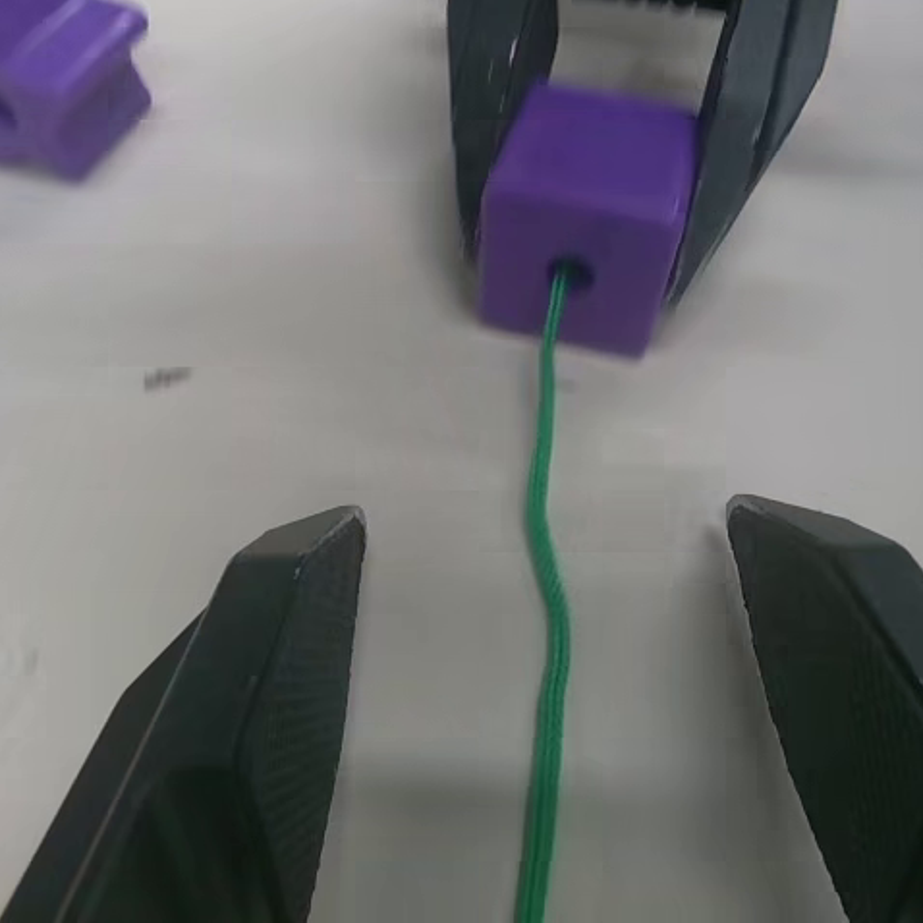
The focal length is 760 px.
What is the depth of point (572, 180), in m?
0.106
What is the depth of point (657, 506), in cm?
10.8
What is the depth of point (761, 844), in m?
0.084
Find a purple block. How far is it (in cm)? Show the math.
Pixel: (591, 174)
Edges: (486, 194), (680, 237)
Apparent size = sqrt((680 - 486)**2 + (237 - 194)**2) = 199 px
Actual size ~ 2.8 cm
Distance = focal length * actual size / apparent size = 760 * 2.8 / 199 = 10.7 cm
